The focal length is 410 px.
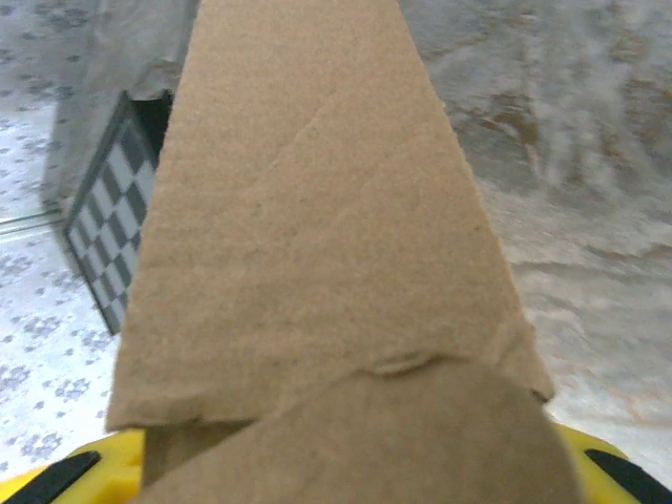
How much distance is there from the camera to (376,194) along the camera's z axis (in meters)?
0.076

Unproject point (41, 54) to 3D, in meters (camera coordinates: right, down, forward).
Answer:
(-0.325, -0.218, 0.446)

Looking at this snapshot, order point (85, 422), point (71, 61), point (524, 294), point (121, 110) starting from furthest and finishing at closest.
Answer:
point (85, 422) → point (71, 61) → point (121, 110) → point (524, 294)

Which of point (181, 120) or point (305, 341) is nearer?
point (305, 341)

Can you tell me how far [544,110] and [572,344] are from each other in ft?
0.398

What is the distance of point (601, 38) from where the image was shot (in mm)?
170

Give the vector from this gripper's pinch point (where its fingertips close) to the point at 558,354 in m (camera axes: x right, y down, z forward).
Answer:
(0.120, 0.020, 0.129)

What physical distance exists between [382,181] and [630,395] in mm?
207

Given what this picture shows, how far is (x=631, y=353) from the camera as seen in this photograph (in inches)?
7.80

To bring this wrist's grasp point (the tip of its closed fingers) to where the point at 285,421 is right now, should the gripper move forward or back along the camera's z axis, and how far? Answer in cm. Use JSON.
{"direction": "back", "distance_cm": 3.5}

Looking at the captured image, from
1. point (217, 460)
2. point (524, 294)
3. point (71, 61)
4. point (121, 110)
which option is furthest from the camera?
point (71, 61)

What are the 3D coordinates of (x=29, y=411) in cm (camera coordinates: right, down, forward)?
(-47.1, 24.3, 62.1)

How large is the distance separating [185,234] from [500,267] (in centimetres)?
5.5

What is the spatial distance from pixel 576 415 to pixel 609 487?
0.206m

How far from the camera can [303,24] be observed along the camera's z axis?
3.99 inches

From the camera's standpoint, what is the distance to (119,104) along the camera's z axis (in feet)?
1.228

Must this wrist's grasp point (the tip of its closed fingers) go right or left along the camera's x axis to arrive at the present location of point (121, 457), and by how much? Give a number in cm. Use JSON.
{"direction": "left", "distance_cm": 3.5}

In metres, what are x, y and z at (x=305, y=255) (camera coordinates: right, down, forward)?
(-0.006, 0.001, 0.070)

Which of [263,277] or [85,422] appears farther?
[85,422]

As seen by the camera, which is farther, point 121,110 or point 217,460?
point 121,110

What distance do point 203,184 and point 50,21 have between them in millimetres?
488

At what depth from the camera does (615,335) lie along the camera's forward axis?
7.89 inches

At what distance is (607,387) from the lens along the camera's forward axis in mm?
210

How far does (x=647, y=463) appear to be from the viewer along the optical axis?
0.687 ft

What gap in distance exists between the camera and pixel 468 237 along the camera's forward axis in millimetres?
71

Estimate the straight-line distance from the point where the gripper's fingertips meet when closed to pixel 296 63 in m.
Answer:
0.079
